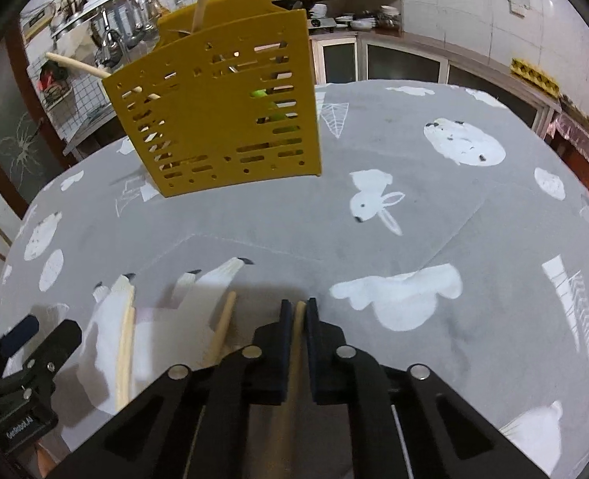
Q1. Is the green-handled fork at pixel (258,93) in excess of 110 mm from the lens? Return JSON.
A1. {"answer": true}

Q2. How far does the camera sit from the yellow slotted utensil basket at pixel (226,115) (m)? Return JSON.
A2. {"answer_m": 0.146}

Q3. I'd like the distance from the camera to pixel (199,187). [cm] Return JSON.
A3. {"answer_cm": 19.7}

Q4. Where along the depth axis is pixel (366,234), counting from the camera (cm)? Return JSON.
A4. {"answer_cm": 14.7}

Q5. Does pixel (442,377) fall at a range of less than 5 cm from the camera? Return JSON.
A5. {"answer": false}

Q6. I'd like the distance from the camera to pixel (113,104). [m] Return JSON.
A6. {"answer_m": 0.122}

